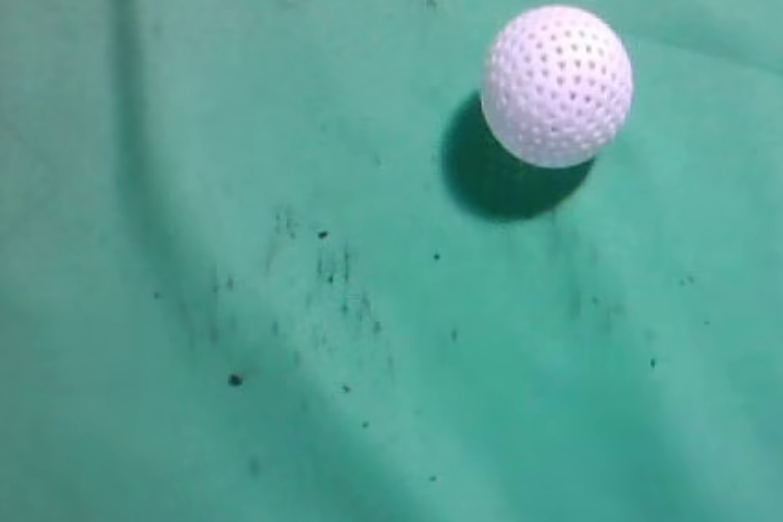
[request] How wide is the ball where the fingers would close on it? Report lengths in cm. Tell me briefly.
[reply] 3.9 centimetres or so.
